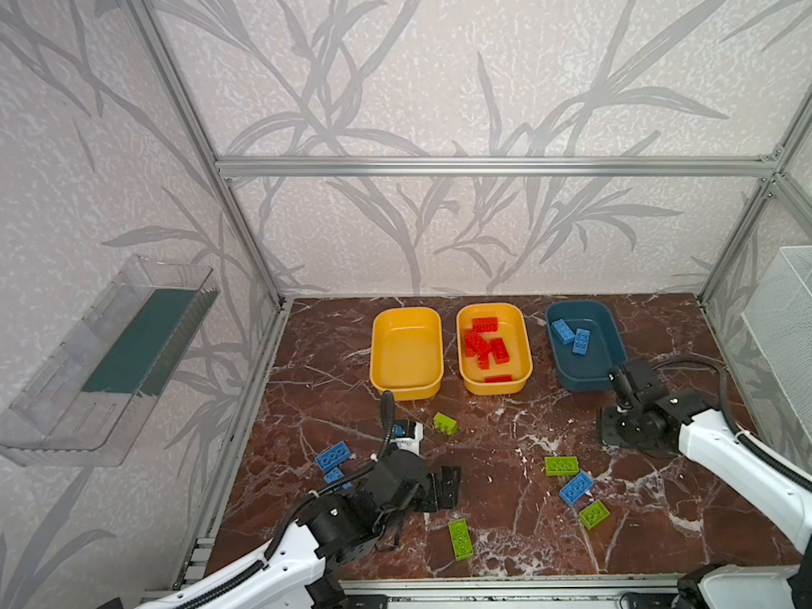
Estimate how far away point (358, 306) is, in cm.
121.6
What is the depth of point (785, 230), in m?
0.97
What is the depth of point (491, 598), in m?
0.78
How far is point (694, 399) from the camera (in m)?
0.61
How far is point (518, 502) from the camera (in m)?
0.88
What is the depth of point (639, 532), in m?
0.85
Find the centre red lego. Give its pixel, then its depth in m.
(472, 339), 1.074 m
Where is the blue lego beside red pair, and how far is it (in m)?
(567, 335), 1.125 m
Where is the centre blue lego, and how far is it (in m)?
(575, 488), 0.880 m
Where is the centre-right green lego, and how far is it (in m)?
(554, 465), 0.911 m
